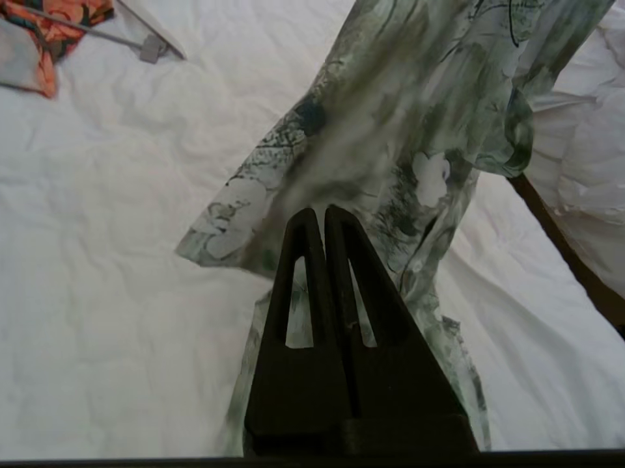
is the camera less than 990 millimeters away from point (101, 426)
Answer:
yes
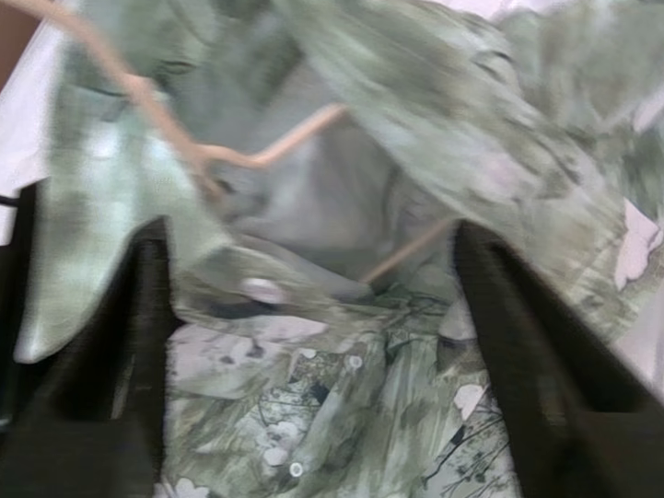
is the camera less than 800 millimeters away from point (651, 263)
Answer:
yes
